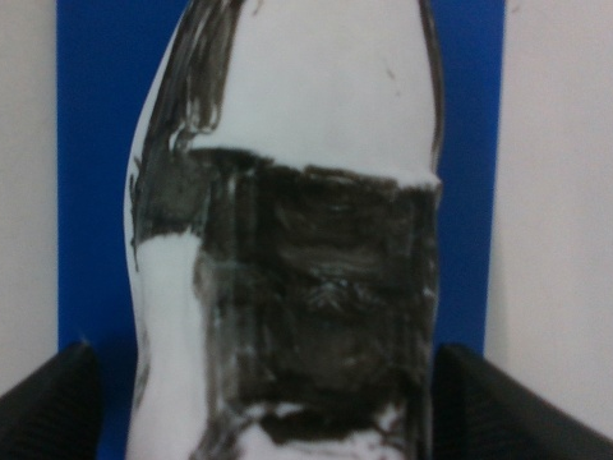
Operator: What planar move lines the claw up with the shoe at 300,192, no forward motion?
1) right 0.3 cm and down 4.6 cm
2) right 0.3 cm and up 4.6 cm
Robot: 2)
